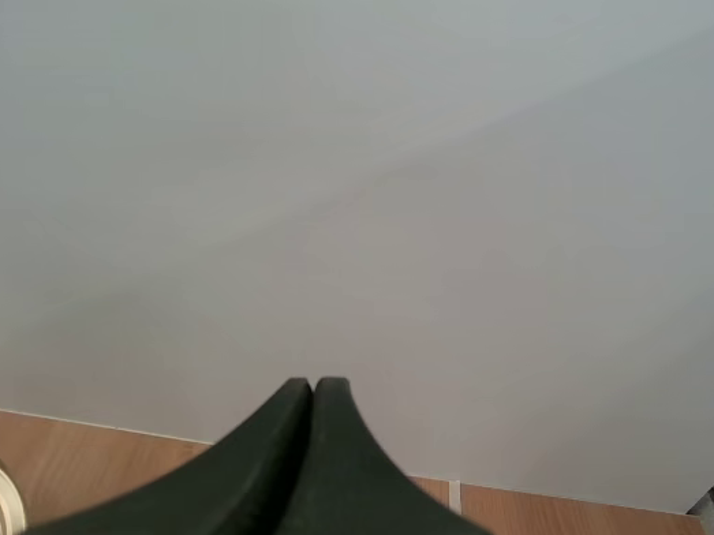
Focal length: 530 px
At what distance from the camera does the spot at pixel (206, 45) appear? approximately 30.8 cm
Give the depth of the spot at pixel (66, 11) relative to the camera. approximately 30.3 cm
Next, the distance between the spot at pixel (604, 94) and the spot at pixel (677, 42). approximately 4.5 cm
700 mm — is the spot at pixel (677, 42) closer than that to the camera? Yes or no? yes
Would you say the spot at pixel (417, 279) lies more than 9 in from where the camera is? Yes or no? yes
